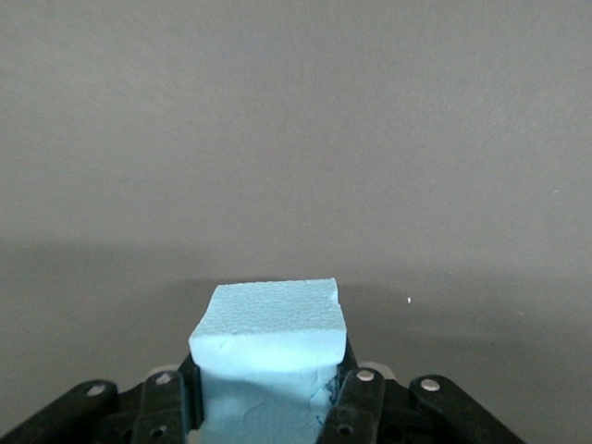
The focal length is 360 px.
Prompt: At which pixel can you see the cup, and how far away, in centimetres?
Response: I can't spot any cup.

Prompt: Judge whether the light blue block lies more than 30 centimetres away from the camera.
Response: No

